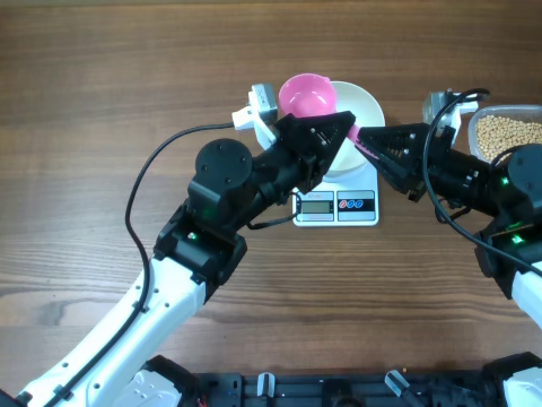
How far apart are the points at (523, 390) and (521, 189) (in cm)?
27.9
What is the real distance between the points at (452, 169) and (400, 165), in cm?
6.0
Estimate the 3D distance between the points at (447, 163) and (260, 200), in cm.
21.8
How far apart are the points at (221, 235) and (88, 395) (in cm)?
20.9
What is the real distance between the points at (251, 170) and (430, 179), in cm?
20.7
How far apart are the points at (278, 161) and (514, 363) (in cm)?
42.6
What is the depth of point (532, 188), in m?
0.513
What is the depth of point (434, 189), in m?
0.606
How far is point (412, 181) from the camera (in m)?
0.595
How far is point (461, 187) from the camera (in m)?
0.591
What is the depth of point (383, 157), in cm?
60.0
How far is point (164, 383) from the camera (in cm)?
66.1
